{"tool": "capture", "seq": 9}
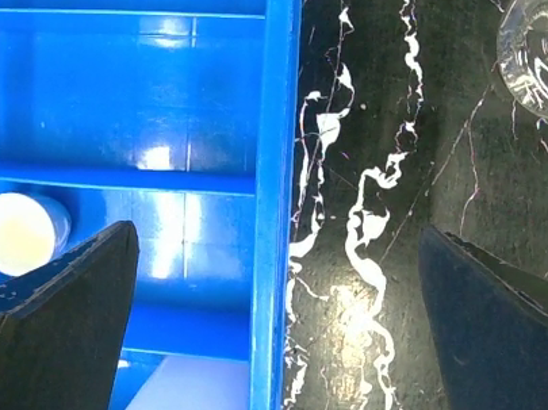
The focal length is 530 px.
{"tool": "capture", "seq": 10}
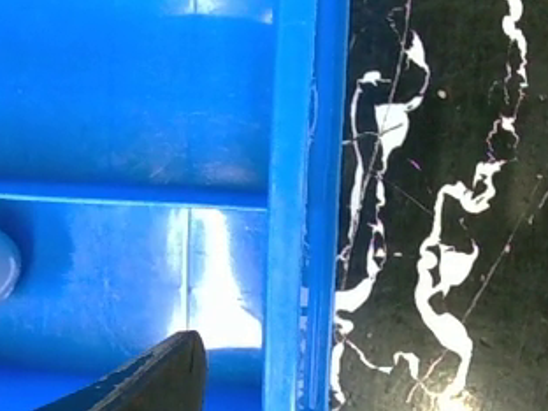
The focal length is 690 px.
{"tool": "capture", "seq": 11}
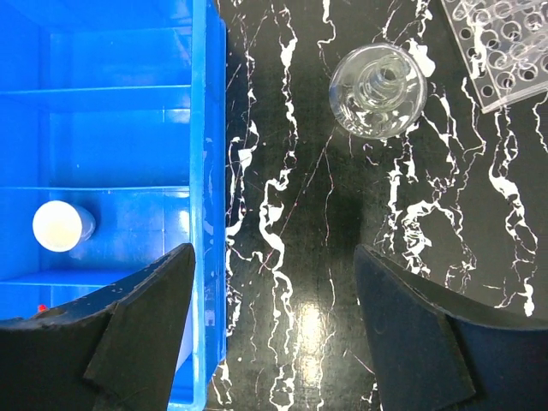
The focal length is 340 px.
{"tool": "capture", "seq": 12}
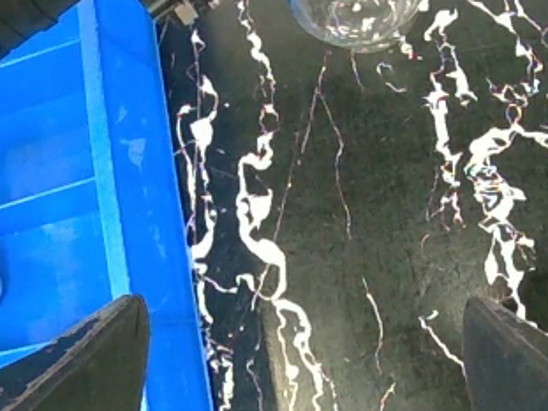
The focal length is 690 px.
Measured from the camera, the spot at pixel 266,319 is 16 inches away.
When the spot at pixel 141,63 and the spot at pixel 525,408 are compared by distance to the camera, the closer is the spot at pixel 525,408.
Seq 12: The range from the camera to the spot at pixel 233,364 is 16 inches.
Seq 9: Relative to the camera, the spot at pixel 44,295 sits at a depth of 4 inches.
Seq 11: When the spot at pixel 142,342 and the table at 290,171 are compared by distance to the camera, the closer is the spot at pixel 142,342.
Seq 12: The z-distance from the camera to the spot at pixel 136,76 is 16 inches.
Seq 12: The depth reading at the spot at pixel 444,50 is 15 inches.
